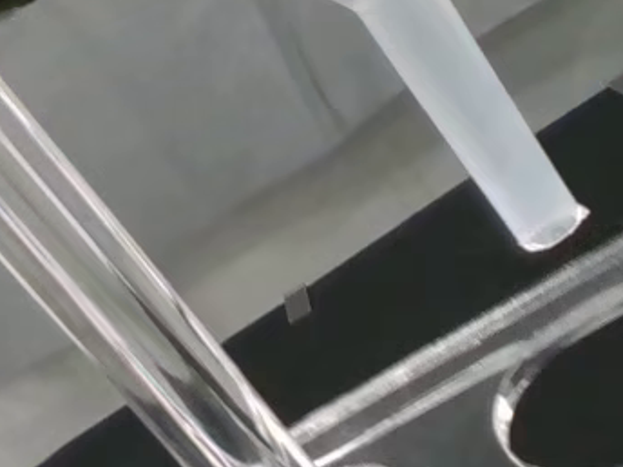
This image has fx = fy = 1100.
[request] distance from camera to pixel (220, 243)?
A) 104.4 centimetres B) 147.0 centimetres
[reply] A)
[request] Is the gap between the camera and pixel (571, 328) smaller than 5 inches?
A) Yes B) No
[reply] B)
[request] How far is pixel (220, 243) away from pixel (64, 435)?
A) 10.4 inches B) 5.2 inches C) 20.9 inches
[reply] A)
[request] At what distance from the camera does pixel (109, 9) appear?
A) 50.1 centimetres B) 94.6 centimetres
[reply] B)
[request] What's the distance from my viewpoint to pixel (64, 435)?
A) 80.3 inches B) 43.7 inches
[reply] B)
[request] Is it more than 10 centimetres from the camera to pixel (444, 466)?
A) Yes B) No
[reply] A)
